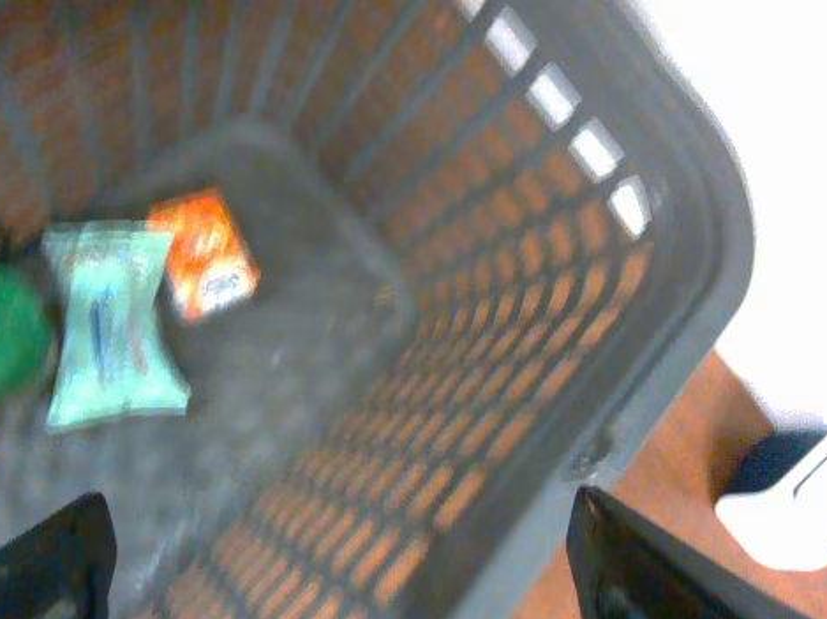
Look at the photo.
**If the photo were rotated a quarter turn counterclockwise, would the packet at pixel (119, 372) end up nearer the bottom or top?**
bottom

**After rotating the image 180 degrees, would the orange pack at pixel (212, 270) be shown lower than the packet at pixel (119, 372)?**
yes

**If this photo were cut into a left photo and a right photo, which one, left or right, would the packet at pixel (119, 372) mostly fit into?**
left

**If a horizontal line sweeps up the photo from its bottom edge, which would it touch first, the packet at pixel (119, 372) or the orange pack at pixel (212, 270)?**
the packet

